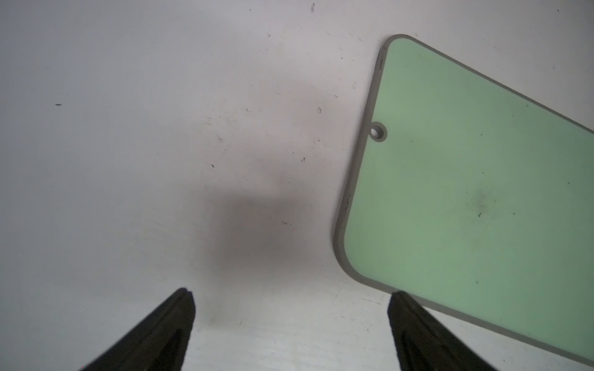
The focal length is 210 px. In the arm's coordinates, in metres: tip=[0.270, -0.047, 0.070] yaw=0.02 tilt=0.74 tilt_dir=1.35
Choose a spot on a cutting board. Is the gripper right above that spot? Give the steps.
Cutting board: at (466, 161)
Spot straight below the gripper: (277, 276)
Gap right in the picture ≈ 0.182 m
Gap up in the picture ≈ 0.093 m
Picture right, in the arm's axes = (cos(yaw), sin(yaw)) = (cos(0.02), sin(0.02)) = (1.000, 0.020)
Picture up, in the arm's axes = (-sin(yaw), cos(yaw)) = (-0.020, 1.000)
Move = gap right × picture right + gap up × picture up = 0.182 × (1.000, 0.020) + 0.093 × (-0.020, 1.000) = (0.180, 0.097) m
Target = tip + move = (0.270, -0.047) + (0.180, 0.097) = (0.450, 0.050) m
Distance to move = √(0.180² + 0.097²) = 0.204 m
Lined up (within 0.02 m)? 0.204 ≥ 0.02, so no
